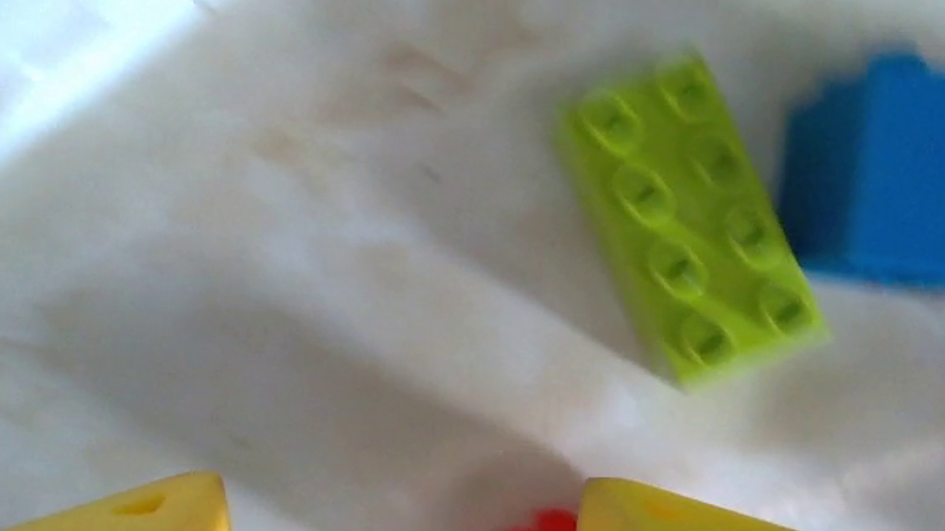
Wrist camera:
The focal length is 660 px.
Suppose the blue brick @ (863, 204) and the lime green brick @ (708, 278) swapped positions. From the camera's view, which side of the lime green brick @ (708, 278) would the blue brick @ (863, 204) sit on, right or left?
left
If the aim is to nudge the blue brick @ (863, 204) so it ends up nearer the lime green brick @ (708, 278), should the gripper contact the blue brick @ (863, 204) on its left or right side from the camera's perspective?
right
